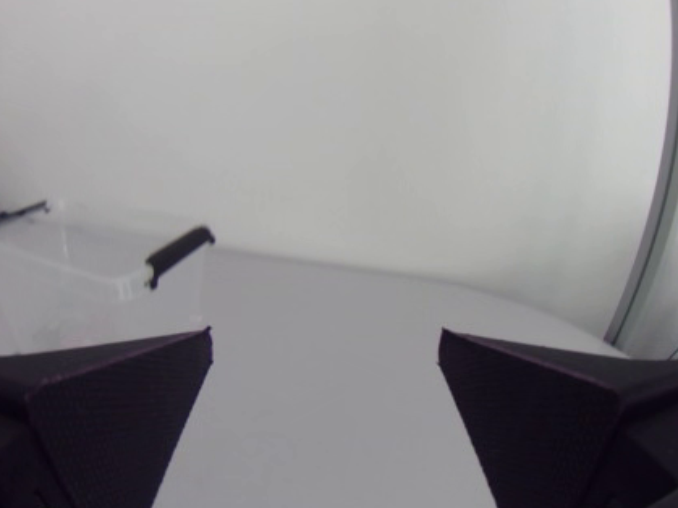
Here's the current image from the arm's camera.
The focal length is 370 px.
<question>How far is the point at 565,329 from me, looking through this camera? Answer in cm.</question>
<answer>60.9 cm</answer>
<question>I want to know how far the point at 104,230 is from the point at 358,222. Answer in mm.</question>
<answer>482 mm</answer>
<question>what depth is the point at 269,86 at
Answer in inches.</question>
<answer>25.9 in</answer>
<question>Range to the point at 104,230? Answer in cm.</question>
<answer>43.2 cm</answer>
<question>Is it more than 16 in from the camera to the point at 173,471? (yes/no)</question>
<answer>No</answer>
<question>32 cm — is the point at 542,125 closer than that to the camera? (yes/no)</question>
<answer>No</answer>
